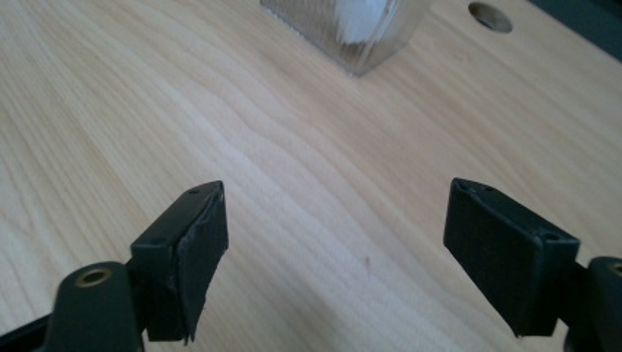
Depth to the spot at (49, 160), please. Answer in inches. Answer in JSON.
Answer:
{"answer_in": 5.8}
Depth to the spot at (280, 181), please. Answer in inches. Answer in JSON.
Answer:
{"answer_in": 6.7}
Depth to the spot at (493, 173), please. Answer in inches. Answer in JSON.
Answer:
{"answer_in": 8.3}
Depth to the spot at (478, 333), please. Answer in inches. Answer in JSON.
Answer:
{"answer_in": 6.1}
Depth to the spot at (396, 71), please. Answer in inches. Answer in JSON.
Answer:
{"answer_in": 9.4}
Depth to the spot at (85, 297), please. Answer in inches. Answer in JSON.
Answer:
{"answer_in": 2.2}
